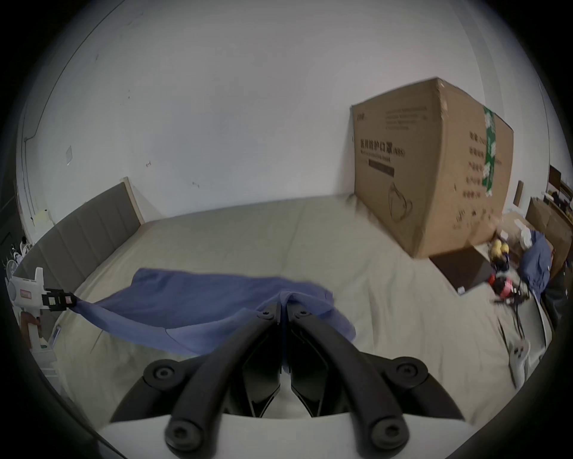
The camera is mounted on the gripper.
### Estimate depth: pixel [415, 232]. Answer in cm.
I'd say 40.5 cm.

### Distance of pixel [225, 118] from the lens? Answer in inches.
Around 28.7 in.

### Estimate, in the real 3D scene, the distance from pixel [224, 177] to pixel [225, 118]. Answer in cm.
approx 33.7 cm

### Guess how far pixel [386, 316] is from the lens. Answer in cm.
Pixel [386, 316] sits about 28.6 cm away.

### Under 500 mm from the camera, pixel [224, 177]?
no

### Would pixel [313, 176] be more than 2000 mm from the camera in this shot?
no

